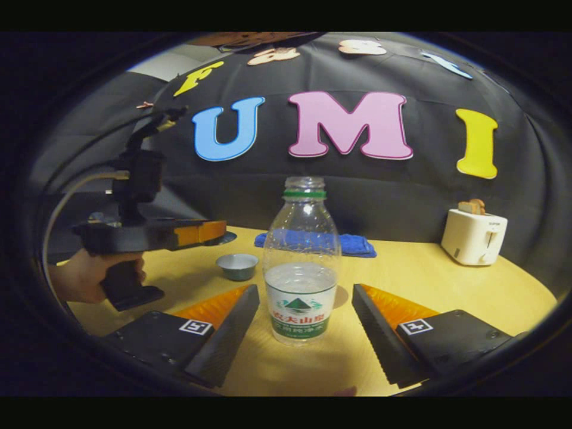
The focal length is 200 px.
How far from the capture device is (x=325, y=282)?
0.156 meters

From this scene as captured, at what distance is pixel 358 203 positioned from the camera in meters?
0.594

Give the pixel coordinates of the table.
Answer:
(460, 286)

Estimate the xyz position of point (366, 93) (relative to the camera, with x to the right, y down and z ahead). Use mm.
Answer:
(241, -448, 474)

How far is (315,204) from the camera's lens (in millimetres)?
165

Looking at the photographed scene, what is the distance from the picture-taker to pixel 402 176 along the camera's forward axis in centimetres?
52.2

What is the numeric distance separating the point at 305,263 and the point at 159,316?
0.387 ft

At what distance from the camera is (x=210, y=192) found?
746mm

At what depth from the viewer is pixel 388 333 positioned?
0.068m

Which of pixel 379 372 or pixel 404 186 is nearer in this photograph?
pixel 379 372

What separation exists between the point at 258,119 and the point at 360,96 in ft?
1.148

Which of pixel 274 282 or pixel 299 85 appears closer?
pixel 274 282

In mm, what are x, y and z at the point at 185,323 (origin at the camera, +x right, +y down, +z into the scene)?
(-52, 59, 73)

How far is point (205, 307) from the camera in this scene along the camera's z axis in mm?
103

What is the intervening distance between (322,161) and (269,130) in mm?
217

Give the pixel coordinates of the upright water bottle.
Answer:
(301,262)

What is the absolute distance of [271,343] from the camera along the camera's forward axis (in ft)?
0.629

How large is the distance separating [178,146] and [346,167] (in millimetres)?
668

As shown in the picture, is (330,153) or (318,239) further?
(330,153)
